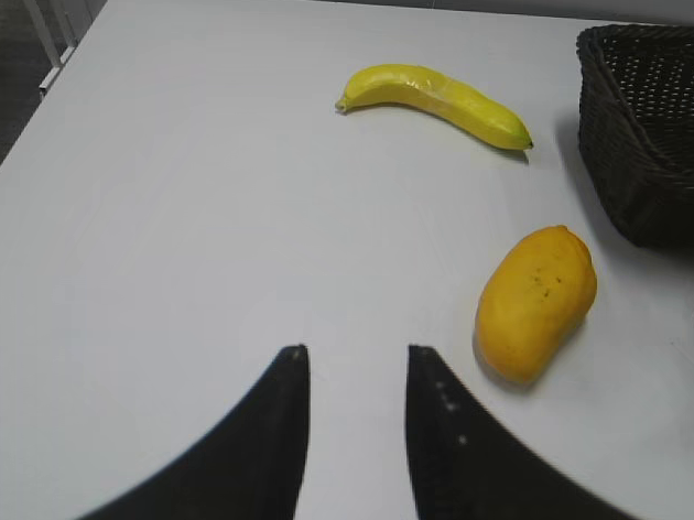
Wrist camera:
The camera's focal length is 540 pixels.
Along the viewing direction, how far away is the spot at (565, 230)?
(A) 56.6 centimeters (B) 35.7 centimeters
B
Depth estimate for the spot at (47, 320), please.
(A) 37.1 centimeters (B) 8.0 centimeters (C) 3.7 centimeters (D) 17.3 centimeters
A
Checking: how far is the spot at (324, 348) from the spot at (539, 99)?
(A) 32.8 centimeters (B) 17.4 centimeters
A
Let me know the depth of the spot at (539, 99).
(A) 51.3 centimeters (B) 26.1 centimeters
A
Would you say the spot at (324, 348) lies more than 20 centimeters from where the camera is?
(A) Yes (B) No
A
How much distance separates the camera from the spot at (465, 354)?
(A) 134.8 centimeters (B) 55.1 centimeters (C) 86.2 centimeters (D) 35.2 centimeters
D
